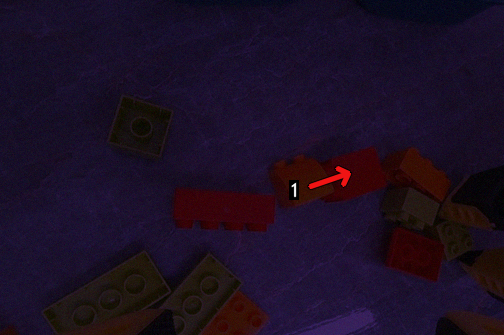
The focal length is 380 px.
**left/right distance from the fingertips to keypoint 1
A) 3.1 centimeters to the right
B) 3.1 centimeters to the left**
A

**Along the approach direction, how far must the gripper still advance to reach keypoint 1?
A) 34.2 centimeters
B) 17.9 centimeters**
B

